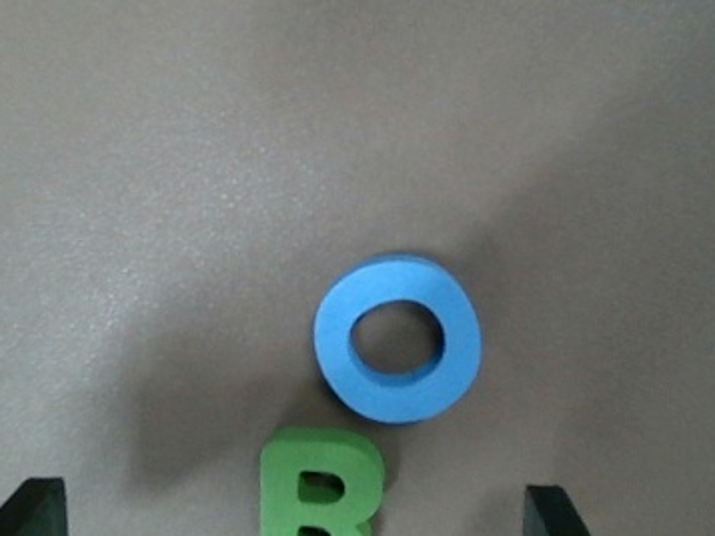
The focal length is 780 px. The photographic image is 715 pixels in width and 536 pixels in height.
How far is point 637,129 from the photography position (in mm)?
150

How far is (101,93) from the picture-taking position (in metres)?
0.155

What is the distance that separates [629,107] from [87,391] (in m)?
0.126

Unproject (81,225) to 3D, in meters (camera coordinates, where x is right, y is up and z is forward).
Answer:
(-0.058, 0.009, 0.160)

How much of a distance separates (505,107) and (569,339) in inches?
1.90

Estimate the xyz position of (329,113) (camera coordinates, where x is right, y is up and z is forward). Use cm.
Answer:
(-0.6, 3.1, 15.3)

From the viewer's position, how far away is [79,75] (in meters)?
0.155

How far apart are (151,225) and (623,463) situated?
10.9cm

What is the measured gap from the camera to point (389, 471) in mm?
166

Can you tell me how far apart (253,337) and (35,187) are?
5.5cm

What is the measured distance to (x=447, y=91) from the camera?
5.93 inches

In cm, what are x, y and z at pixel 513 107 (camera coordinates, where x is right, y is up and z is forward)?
(3.0, 3.2, 15.0)

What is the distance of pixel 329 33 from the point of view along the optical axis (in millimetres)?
150

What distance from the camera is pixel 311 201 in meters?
0.156

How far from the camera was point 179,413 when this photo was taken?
0.546ft

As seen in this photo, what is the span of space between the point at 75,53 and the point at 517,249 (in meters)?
0.098

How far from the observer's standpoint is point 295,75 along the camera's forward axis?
0.152 m

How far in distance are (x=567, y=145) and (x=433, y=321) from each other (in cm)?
4.4
